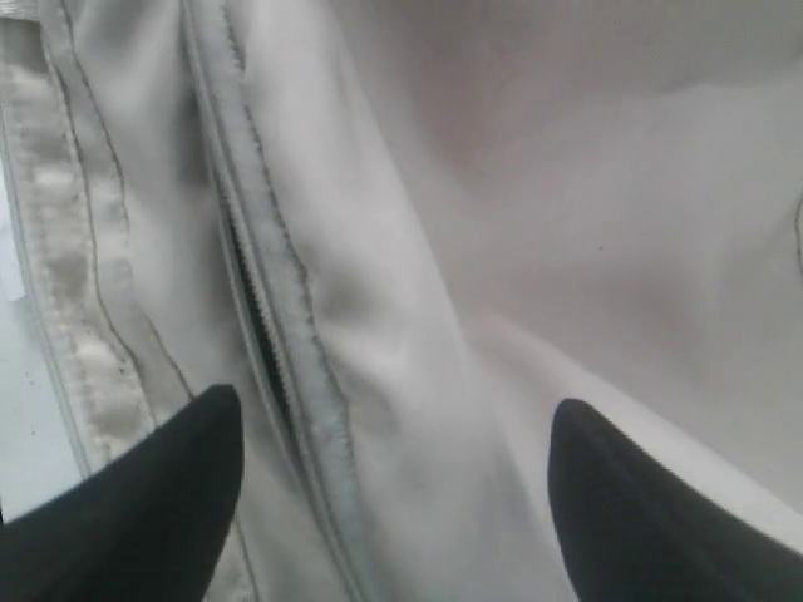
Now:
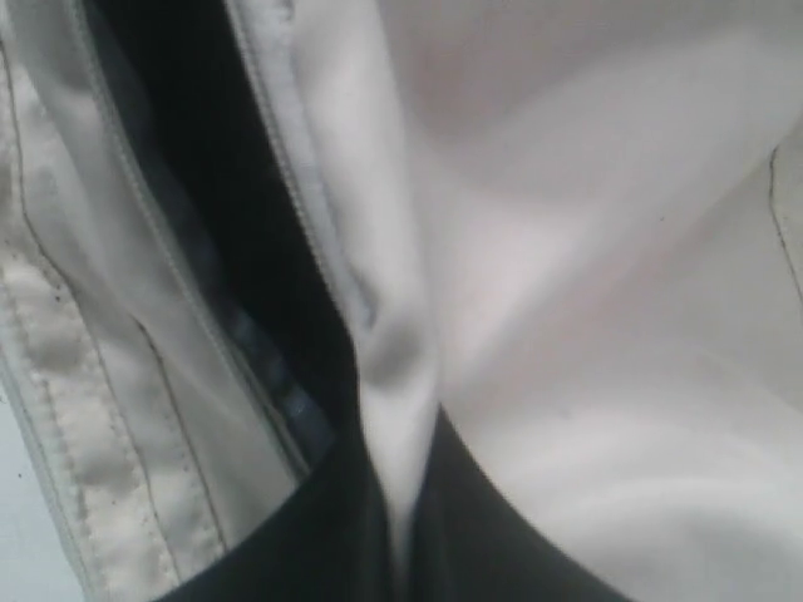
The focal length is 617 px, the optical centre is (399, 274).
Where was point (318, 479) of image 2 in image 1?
on the gripper
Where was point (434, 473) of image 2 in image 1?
on the gripper
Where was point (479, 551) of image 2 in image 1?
on the gripper
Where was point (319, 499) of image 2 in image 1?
on the gripper
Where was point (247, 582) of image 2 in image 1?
on the gripper
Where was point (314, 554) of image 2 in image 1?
on the gripper
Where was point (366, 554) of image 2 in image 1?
on the gripper
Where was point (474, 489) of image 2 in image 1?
on the gripper
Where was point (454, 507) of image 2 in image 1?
on the gripper
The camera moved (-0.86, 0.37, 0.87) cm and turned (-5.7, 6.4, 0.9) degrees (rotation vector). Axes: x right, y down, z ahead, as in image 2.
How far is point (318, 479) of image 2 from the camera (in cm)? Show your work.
Same point in image 1: it moves with the camera, so can't triangulate
Depth ≈ 8.4 cm
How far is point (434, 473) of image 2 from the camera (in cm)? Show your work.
Same point in image 1: it moves with the camera, so can't triangulate
Depth ≈ 8.7 cm
